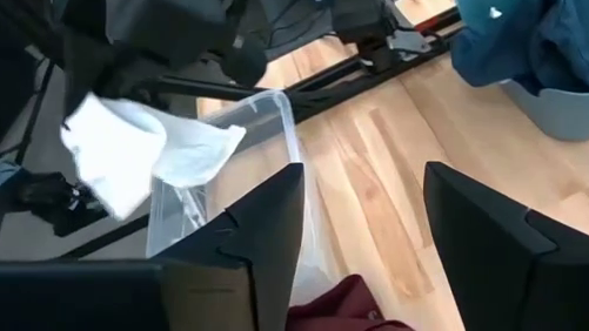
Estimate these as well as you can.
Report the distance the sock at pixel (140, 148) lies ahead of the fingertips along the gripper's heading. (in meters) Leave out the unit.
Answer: 0.146
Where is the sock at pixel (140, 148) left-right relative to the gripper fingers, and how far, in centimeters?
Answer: left by 14.8
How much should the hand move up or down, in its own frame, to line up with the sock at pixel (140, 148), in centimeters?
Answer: down by 5.8
